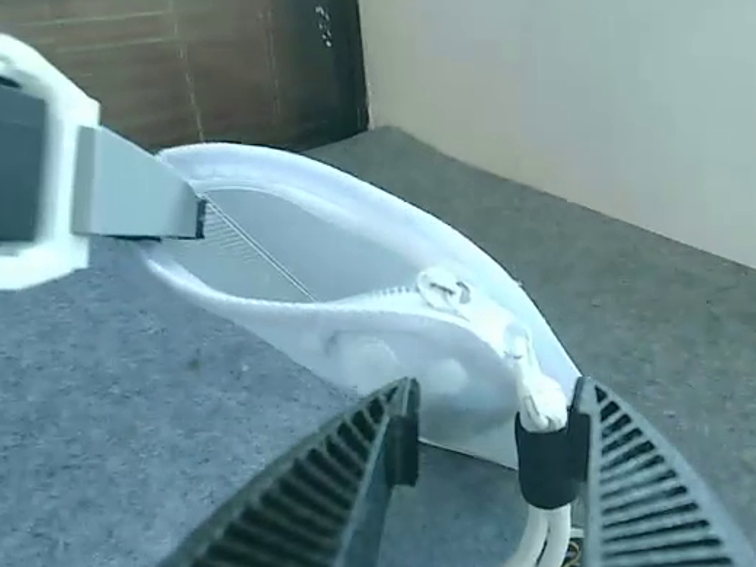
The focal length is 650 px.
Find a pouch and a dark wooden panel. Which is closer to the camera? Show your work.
Pouch: pixel (335, 265), depth: about 19.9 cm
Dark wooden panel: pixel (173, 23), depth: about 63.1 cm
Comparison: 19.9 < 63.1
Answer: pouch
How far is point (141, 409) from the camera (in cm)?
36.5
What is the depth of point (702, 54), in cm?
46.1
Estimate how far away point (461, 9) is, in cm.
61.5
